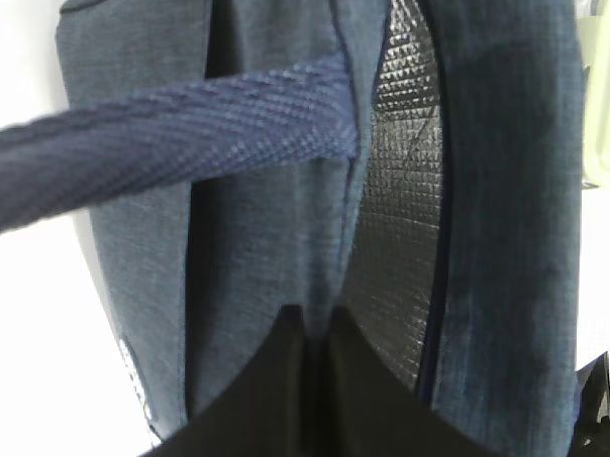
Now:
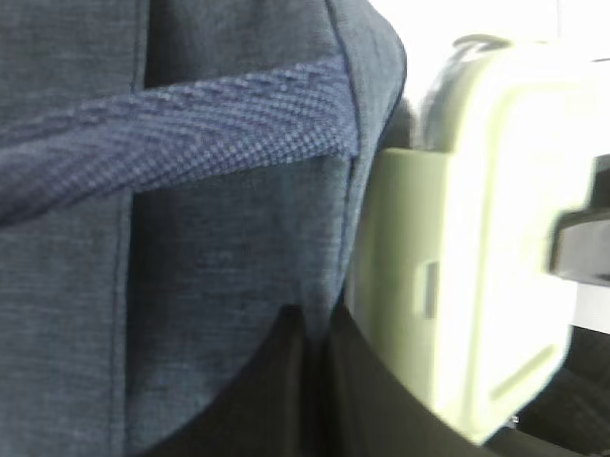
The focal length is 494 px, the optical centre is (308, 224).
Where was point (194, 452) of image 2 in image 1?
on the gripper
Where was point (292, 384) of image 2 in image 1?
on the gripper
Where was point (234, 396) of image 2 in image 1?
on the gripper
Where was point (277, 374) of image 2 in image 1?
on the gripper
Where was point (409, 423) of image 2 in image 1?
on the gripper
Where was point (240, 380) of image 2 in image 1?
on the gripper
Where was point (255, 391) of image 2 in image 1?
on the gripper
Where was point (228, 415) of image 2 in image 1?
on the gripper
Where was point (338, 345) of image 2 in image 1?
on the gripper
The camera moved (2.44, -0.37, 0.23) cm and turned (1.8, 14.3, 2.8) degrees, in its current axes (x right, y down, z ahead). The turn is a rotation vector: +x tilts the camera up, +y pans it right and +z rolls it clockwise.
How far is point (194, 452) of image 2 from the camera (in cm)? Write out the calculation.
Same point in image 1: it moves with the camera, so can't triangulate
Estimated depth ≈ 6.1 cm
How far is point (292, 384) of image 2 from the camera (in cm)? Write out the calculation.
Same point in image 1: it moves with the camera, so can't triangulate
Estimated depth ≈ 8.3 cm
